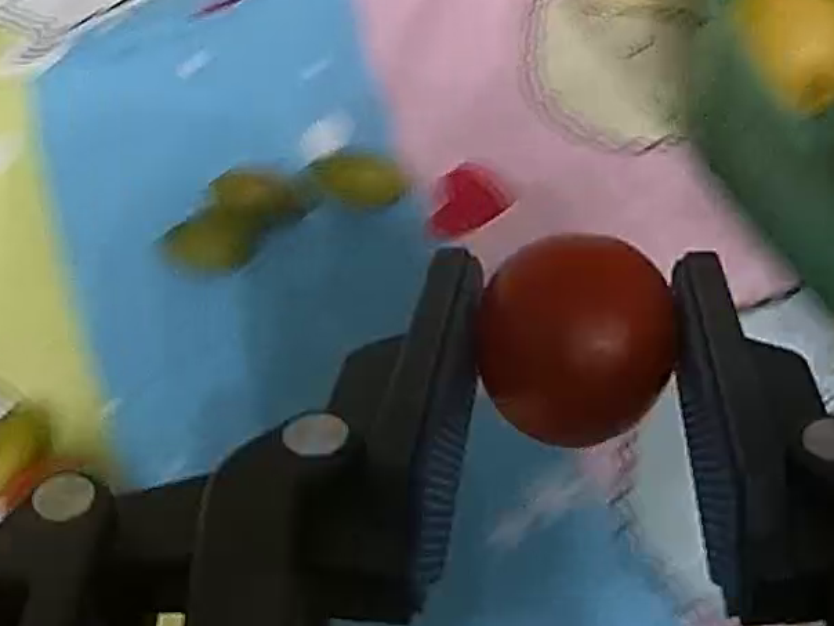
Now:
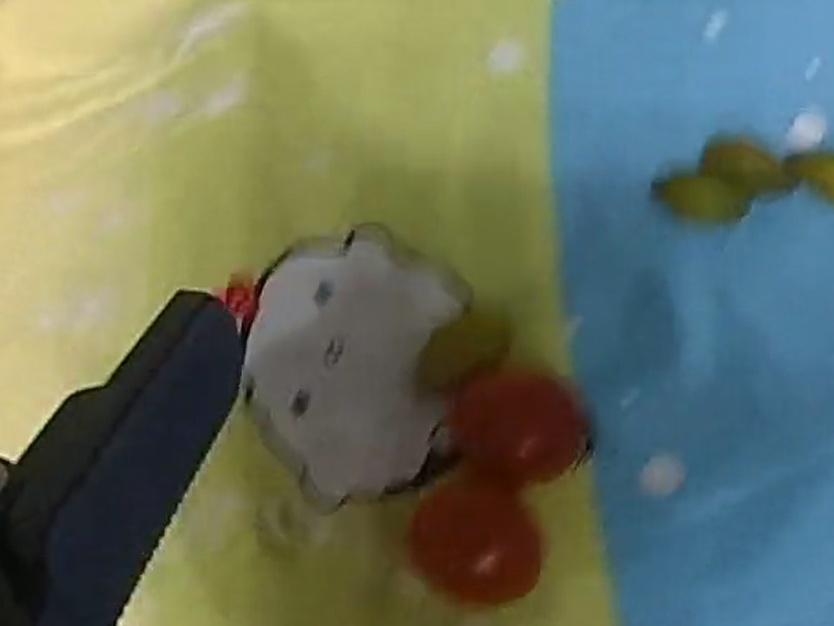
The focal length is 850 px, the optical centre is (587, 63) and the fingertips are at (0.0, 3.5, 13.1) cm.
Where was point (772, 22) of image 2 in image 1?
[257, 37]
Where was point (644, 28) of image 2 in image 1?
[120, 85]
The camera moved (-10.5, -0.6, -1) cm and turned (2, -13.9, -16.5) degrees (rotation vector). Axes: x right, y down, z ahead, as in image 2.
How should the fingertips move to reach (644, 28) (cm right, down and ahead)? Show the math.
Match in image 1: (120, 85)
Lens distortion: too large to triangulate
Estimated depth ≈ 28.5 cm
Right of the camera = (x - centre x) × depth / focal length = (644 - 587) × 28.5 / 850 = 1.9 cm
Down from the camera = (y - centre y) × depth / focal length = (28 - 63) × 28.5 / 850 = -1.2 cm
Offset = (right, down, depth) - fingertips = (1.9, -1.2, 28.5) - (0.0, 3.5, 13.1) = (1.9, -4.7, 15.4) cm
Is that point where the fingertips would close? no
